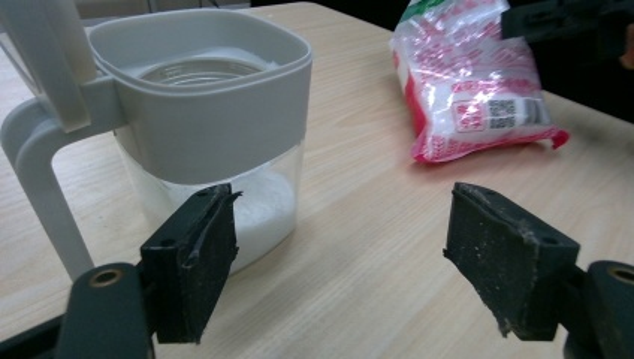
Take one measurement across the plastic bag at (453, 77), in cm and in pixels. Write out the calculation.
Actual size: about 11.9 cm
Edges: (401, 84), (535, 67)
Size in the image = sqrt((535 - 401)^2 + (84 - 67)^2) = 135 px
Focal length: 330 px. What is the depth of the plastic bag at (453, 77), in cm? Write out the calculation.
Depth = focal length * actual size / size in the image = 330 * 11.9 / 135 = 29.1 cm
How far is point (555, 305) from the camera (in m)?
0.069
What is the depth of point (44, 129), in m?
0.095
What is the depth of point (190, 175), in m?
0.113
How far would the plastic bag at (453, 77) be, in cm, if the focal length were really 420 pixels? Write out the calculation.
Depth = focal length * actual size / size in the image = 420 * 11.9 / 135 = 37.0 cm
